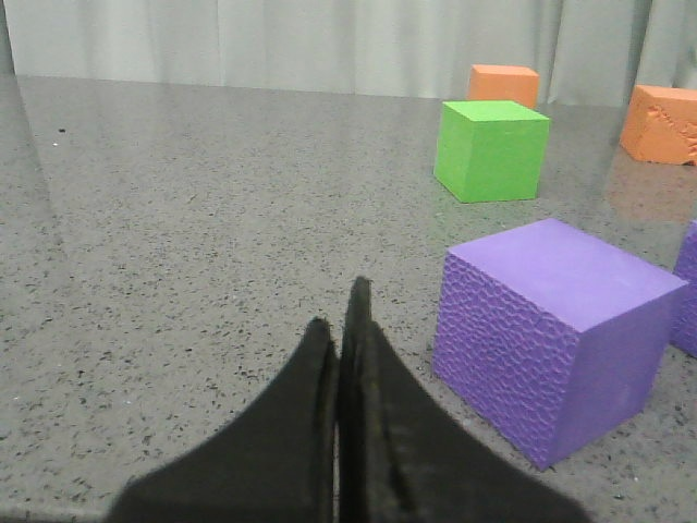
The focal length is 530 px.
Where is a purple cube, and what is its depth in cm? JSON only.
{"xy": [552, 332], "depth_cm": 16.8}
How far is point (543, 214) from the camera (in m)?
0.384
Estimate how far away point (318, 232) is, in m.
0.343
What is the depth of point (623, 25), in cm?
67.4
